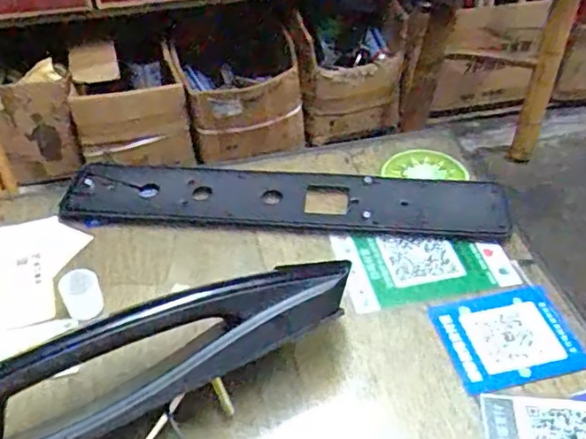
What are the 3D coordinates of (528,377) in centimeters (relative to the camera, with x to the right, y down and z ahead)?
(17.8, 11.9, 46.9)

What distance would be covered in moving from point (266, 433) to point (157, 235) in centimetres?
21.6

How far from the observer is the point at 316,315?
424 millimetres

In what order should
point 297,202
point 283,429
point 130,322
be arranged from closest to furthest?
point 130,322
point 283,429
point 297,202

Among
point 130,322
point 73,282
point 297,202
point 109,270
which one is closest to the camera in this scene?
point 130,322

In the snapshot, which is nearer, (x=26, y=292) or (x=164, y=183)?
(x=26, y=292)

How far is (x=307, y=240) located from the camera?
0.56 m

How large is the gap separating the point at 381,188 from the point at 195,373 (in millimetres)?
301

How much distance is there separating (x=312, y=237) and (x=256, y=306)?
0.17 metres

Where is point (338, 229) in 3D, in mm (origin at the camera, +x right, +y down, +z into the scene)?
(42, 9, 579)

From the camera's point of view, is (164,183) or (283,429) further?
(164,183)

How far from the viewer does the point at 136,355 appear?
45.7cm

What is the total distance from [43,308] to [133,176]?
0.16 m

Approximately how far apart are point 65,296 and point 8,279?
8.1 cm

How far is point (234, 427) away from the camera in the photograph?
0.43m

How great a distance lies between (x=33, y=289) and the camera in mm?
523

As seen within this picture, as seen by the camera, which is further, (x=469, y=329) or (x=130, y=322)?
(x=469, y=329)

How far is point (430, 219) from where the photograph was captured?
1.947 feet

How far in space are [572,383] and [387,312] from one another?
146 millimetres

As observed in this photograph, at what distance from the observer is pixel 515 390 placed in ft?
1.50

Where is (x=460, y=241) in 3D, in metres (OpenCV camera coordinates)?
(0.155, 0.020, 0.573)

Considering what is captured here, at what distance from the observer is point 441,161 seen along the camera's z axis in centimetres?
67.3

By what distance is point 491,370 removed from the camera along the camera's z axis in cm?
47.0
